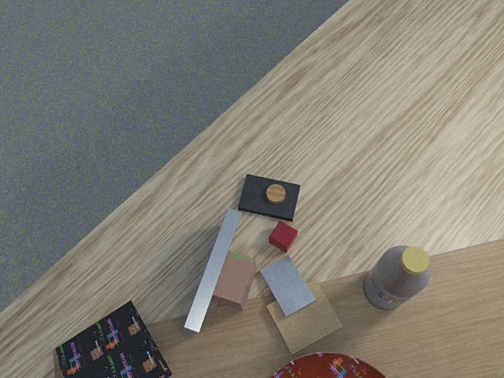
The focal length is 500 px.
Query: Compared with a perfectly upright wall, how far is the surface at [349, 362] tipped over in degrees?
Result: ~51 degrees
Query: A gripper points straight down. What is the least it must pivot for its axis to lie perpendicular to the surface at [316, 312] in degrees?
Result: ~0 degrees
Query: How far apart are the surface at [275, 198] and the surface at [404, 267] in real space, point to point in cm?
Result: ~25 cm
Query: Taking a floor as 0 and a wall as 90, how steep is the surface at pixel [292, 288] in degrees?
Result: ~14 degrees
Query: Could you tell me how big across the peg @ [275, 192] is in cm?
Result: ~3 cm
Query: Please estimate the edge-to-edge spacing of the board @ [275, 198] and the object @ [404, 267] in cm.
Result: ~14 cm
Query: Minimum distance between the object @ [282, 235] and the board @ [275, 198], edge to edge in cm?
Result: ~1 cm
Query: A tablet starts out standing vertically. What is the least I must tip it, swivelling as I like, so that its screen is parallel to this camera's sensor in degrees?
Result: ~68 degrees
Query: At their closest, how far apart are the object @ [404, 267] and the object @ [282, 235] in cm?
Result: ~12 cm
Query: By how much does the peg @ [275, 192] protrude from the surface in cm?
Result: ~1 cm
